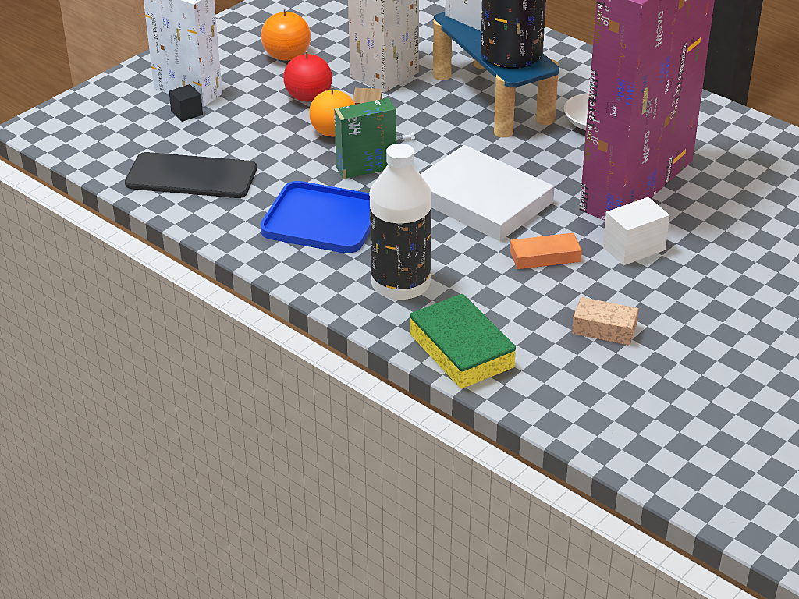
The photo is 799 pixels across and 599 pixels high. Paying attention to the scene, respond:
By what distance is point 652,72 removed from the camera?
1.82 meters

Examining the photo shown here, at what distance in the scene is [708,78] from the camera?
12.230 ft

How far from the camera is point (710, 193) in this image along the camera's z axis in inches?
77.48

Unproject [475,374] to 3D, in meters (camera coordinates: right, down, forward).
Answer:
(0.082, 0.081, 1.681)

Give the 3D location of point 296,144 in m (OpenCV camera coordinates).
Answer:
(-0.136, -0.204, 2.059)

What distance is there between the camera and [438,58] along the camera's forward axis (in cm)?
216.6

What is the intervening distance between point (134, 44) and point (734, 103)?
1582mm

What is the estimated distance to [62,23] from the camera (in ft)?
13.71

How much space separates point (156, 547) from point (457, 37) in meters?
0.90

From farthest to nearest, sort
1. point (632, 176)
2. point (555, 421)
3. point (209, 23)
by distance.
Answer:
1. point (209, 23)
2. point (632, 176)
3. point (555, 421)

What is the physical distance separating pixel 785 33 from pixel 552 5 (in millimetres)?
622

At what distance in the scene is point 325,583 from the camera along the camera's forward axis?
4.294ft

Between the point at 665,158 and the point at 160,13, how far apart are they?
2.274 feet

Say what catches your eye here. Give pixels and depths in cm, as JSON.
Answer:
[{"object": "cube", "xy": [186, 102], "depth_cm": 209.1}]

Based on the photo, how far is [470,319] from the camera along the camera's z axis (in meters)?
1.73

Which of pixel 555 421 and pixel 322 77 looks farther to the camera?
pixel 322 77

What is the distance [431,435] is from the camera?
43.35 inches

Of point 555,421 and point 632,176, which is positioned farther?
point 632,176
